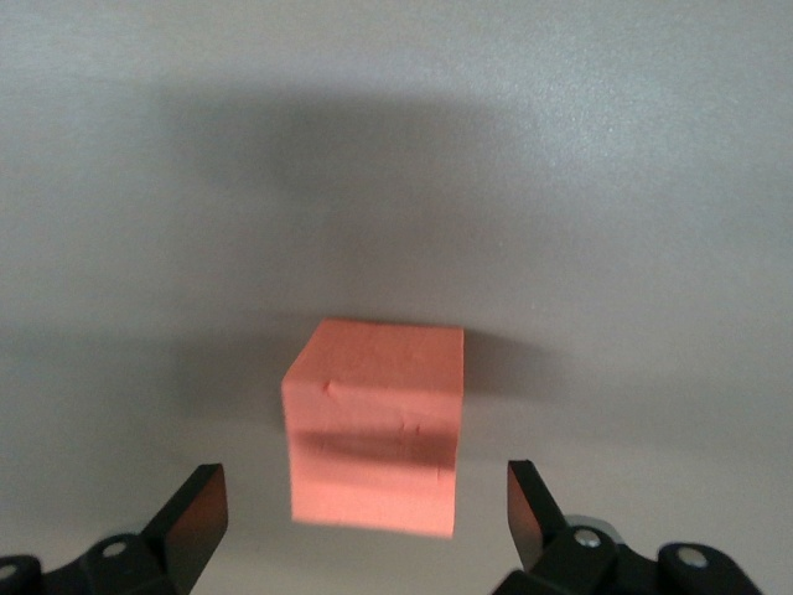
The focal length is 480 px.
the small matte orange foam cube width across ... 6.3 cm.
